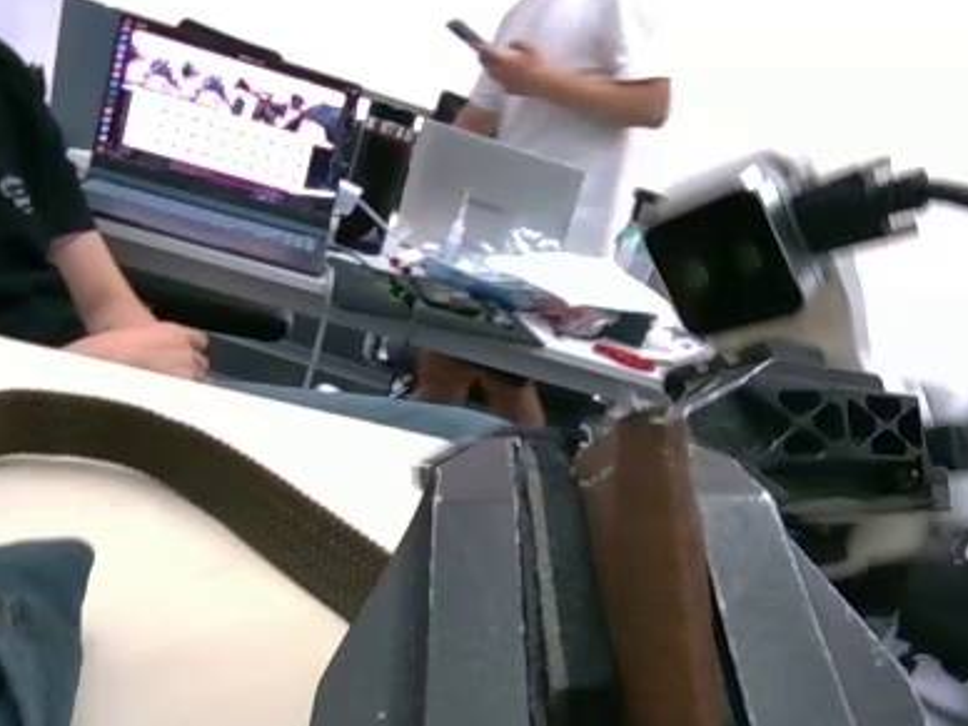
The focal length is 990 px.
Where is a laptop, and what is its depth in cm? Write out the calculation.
Pixel: (223, 143)
Edges: (101, 114), (345, 177)
Apparent span = √((345 - 101)² + (177 - 114)²) = 252 px
True span ≈ 33.7 cm
Depth = focal length · true span / apparent span = 990 · 33.7 / 252 = 132.4 cm
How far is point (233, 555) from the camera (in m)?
0.411
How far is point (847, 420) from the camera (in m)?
0.199
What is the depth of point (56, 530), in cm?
38.2
